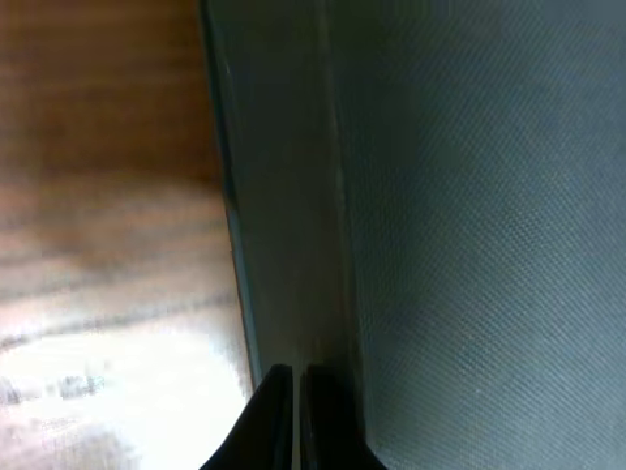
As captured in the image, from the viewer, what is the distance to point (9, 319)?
0.386 ft

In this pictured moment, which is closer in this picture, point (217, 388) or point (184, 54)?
point (184, 54)

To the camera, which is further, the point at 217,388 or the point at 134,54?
the point at 217,388

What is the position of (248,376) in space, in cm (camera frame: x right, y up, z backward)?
(-2.4, -5.2, -15.5)

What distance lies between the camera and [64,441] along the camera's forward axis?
5.22 inches

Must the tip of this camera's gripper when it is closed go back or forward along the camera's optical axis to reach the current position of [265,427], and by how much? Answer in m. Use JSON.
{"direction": "back", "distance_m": 0.031}

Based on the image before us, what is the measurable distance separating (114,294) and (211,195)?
4.3cm

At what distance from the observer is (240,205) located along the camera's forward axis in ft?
0.436

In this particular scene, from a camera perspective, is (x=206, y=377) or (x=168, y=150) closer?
(x=168, y=150)

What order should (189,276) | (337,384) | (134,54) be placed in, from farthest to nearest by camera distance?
(189,276) > (134,54) > (337,384)

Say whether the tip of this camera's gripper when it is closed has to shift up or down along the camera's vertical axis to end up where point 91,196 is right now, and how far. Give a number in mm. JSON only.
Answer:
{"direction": "up", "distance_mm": 45}

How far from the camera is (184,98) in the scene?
0.124m

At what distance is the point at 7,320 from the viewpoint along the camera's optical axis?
117mm

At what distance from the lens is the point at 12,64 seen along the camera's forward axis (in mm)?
104

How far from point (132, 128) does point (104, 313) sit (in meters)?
0.057

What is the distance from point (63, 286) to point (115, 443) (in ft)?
0.192

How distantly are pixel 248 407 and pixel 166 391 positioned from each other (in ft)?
0.283

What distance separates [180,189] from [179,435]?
88 millimetres

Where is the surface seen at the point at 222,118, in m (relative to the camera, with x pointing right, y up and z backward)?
(-0.028, 0.036, -0.128)

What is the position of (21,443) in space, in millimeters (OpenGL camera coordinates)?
(-91, -65, -127)

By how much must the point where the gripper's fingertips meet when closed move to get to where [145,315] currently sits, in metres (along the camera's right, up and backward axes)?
(-0.049, 0.008, -0.039)

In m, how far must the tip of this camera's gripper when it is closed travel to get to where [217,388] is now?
0.067

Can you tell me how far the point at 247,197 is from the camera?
12.4cm

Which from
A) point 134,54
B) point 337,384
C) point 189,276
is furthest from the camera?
point 189,276

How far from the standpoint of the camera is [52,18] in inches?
4.16

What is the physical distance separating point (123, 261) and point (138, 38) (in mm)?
65

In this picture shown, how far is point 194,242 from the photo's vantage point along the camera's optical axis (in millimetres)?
135
